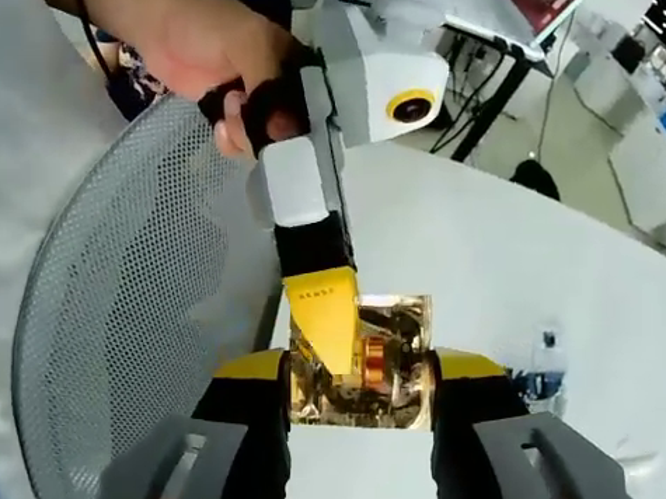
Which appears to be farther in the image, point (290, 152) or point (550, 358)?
point (550, 358)

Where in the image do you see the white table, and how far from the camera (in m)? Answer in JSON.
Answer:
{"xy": [526, 271], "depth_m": 0.336}

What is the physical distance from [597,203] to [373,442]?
2.377 m

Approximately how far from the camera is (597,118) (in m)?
2.140

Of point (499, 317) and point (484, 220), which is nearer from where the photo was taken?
point (499, 317)

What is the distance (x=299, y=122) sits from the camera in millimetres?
110

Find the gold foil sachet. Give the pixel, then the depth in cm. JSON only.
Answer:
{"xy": [361, 380], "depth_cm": 12.4}

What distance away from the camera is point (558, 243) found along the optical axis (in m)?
0.364

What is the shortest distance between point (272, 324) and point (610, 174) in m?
3.047

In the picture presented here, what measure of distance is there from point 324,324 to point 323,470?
21.3cm

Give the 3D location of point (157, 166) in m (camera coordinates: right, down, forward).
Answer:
(-0.119, -0.052, 0.168)

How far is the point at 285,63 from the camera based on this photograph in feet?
0.367

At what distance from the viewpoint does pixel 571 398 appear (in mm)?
272

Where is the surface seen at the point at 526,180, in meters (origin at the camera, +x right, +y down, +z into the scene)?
(0.862, -0.297, 1.095)

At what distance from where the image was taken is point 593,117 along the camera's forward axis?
2124 millimetres

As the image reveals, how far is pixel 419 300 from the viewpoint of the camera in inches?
4.97

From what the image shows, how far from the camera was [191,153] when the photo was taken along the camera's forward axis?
19.3 centimetres

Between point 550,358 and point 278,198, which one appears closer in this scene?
point 278,198

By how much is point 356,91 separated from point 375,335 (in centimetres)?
11.2
